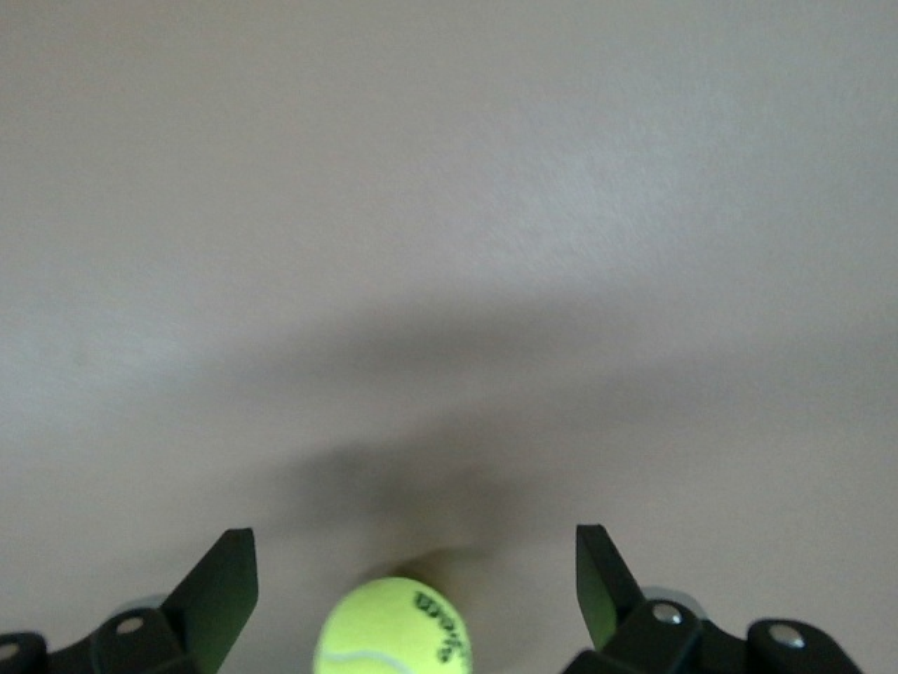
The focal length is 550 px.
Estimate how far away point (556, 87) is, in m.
0.232
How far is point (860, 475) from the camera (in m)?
0.239
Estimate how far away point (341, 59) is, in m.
0.241
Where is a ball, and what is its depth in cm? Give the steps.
Location: (394, 632)
Endpoints: (323, 625), (465, 625)
Span in the image = 465 - 323 = 142 px
Physical span ≈ 6.3 cm
Depth = focal length · physical span / span in the image = 550 · 6.3 / 142 = 24.4 cm
